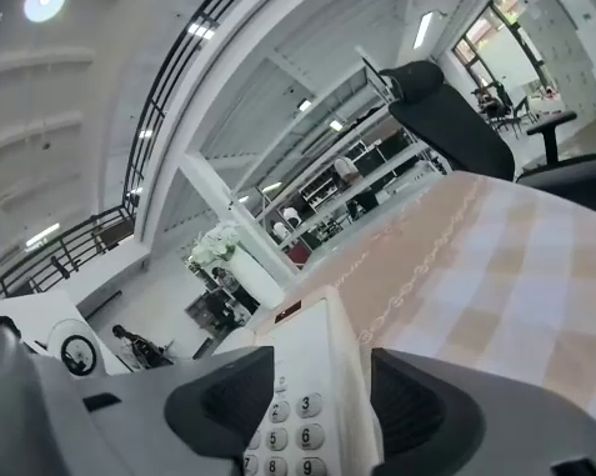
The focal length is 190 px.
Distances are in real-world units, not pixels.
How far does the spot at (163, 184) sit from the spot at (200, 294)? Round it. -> Around 291 centimetres, point to point.
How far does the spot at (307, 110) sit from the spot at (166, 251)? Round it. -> Around 456 centimetres, point to point.
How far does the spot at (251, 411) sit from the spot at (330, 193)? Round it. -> Around 650 centimetres, point to point.
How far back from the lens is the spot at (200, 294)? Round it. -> Close to 434 centimetres.
